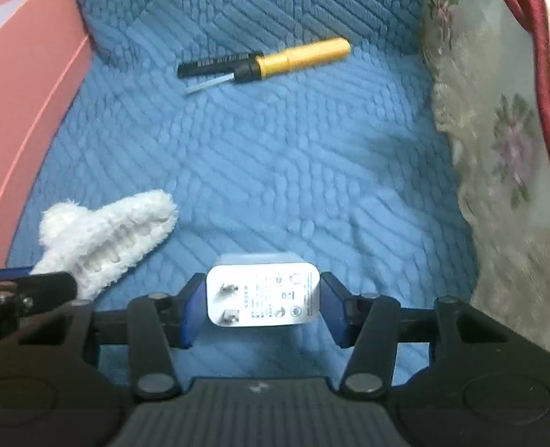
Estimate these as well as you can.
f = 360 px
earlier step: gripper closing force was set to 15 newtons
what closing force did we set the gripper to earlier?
the closing force was set to 15 newtons.

How far is it from the white square plug charger near (263, 300) over to the spot near (280, 168), in centimetres? Return JSON.
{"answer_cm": 16.7}

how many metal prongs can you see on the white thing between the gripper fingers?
there are two metal prongs.

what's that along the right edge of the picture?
it's a pale fabric thing with a floral pattern.

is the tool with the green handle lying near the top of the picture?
its handle is yellow, not green

Camera-to-white square plug charger near (263, 300) range, in centimetres? Return JSON.
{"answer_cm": 12.8}

